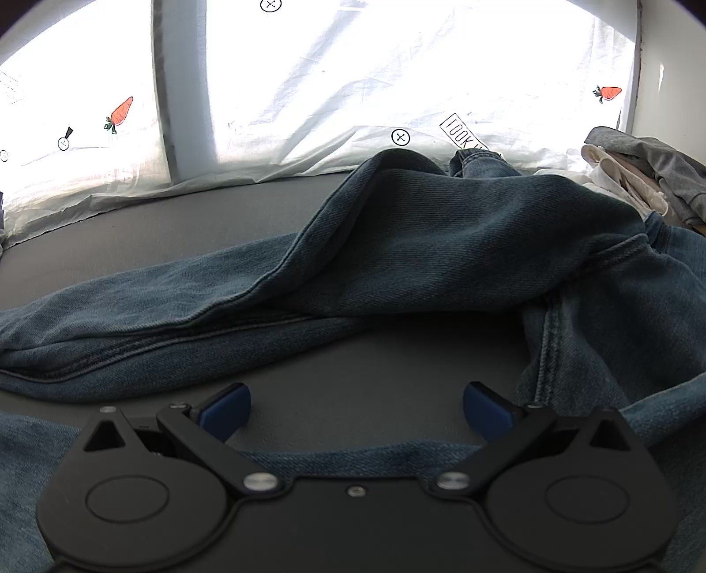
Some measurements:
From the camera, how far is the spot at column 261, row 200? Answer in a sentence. Along the camera's viewing axis, the spot at column 261, row 200 is 36.3 cm out.
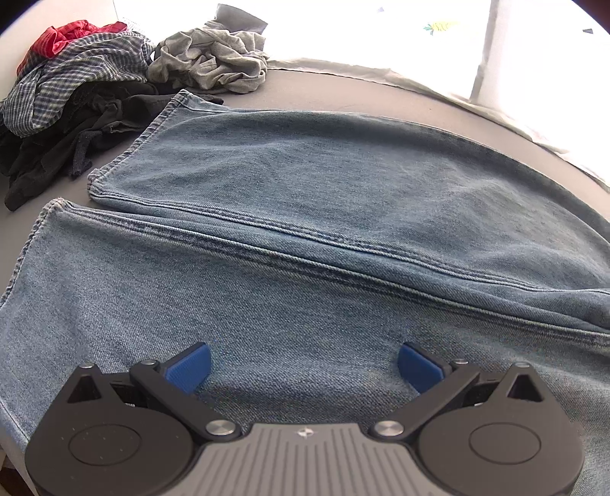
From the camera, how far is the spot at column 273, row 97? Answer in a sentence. Along the camera's viewing axis, the spot at column 273, row 97 is 37.7 cm out.
